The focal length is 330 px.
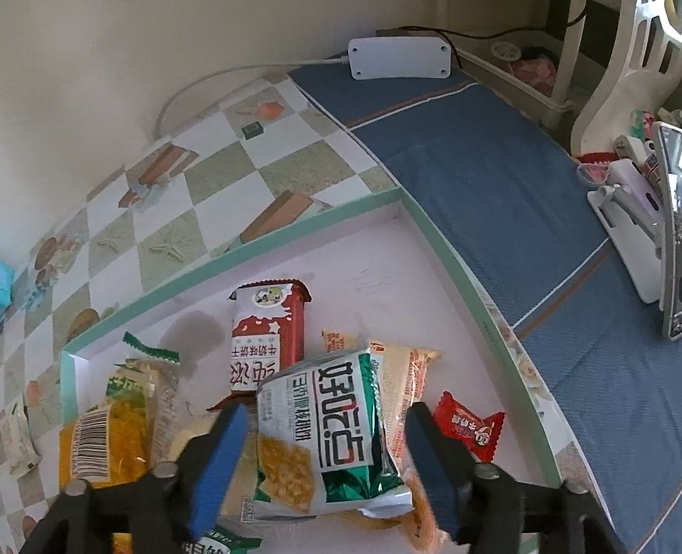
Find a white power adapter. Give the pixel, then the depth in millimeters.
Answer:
(399, 58), 315 millimeters

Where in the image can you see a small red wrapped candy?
(470, 425)

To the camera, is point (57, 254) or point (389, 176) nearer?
point (389, 176)

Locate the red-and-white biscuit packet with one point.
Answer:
(267,340)

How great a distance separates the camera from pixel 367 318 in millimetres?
199

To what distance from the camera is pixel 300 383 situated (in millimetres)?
126

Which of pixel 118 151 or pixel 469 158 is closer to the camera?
pixel 469 158

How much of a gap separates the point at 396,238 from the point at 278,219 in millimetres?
90

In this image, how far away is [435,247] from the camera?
7.80 inches

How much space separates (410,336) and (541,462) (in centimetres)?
11.0

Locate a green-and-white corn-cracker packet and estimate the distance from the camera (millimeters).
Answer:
[333,435], 109 millimeters

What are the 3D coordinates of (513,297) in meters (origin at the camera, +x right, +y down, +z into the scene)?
(0.115, 0.011, 0.196)

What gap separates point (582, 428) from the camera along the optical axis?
149 millimetres

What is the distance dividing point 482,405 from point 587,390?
83 millimetres

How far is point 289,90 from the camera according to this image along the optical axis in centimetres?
33.0

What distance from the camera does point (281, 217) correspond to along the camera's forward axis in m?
0.244

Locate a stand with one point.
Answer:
(630, 249)

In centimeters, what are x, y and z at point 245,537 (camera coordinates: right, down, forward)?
(-5.5, 15.2, 13.9)

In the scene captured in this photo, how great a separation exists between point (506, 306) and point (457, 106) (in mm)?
225

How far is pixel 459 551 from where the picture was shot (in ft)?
0.412

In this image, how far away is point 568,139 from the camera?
0.272 meters

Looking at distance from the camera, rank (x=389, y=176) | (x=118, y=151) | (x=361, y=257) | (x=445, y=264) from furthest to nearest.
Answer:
1. (x=118, y=151)
2. (x=389, y=176)
3. (x=361, y=257)
4. (x=445, y=264)
